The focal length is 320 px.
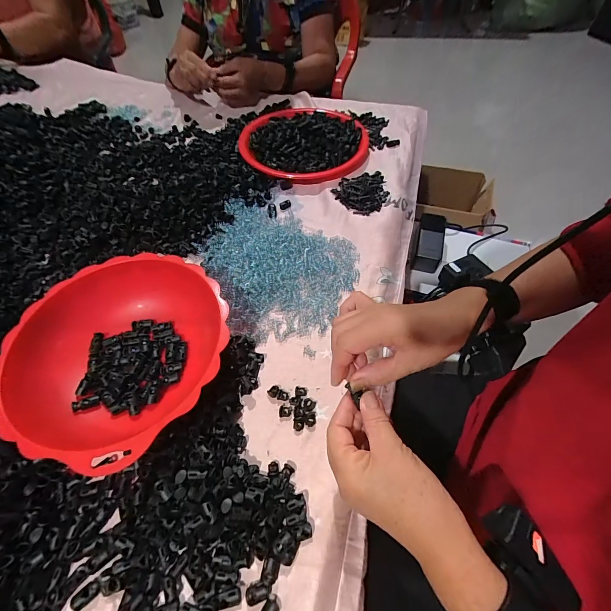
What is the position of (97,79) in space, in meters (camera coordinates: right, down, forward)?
(-0.546, -0.593, 0.844)

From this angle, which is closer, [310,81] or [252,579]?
[252,579]

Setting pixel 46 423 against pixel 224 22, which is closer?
pixel 46 423

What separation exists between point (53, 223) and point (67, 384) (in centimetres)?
31.5

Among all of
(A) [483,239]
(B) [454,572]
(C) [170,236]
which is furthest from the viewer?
(A) [483,239]

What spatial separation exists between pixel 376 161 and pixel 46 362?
63.9cm

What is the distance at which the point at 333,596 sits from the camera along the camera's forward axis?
0.957ft

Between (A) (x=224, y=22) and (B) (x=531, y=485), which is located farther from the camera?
(A) (x=224, y=22)

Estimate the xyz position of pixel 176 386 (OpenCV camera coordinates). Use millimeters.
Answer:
(-157, 99, 393)

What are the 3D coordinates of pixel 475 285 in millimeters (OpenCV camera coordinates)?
(172, -20, 324)

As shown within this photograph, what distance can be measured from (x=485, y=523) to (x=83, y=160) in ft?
2.836

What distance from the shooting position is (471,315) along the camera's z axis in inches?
11.44

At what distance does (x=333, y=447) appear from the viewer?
271 mm

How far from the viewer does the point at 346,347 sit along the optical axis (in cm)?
29.4

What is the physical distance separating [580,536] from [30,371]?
21.36 inches

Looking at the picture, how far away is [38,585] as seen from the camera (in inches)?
11.43

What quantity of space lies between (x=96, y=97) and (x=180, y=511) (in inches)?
40.54

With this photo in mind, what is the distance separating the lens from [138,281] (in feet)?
1.417

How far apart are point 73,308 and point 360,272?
0.390m

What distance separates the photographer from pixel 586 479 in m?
0.253

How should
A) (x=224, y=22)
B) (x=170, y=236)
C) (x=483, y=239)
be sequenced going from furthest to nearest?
(x=224, y=22) > (x=483, y=239) > (x=170, y=236)

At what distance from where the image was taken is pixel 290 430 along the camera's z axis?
364mm

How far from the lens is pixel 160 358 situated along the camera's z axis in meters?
0.412
